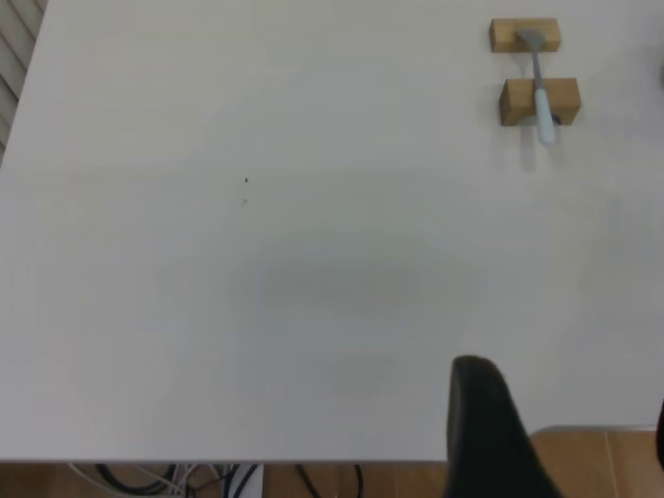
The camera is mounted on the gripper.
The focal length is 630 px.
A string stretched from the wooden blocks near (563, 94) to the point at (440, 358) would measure 25.9 centimeters.
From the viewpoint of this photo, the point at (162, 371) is 48.5 centimeters away.
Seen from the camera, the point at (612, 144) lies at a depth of 56.8 centimeters.
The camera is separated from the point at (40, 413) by 47.3 centimeters.
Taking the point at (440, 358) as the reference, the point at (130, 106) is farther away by 11.1 centimeters.
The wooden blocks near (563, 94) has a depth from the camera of 55.8 centimeters.
